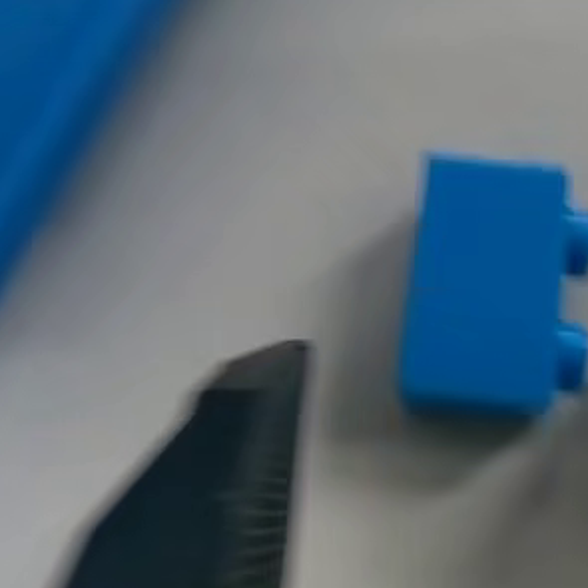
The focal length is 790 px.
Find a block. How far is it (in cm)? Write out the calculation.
Pixel: (487, 290)
Edge pixels: (489, 415), (510, 163)
Size in pixels = sqrt((510 - 489)^2 + (415 - 163)^2) = 253 px
Real size: about 3.3 cm
Depth = focal length * real size / size in pixels = 790 * 3.3 / 253 = 10.3 cm
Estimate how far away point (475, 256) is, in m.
0.10
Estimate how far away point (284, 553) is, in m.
0.09
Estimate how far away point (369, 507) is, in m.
0.11
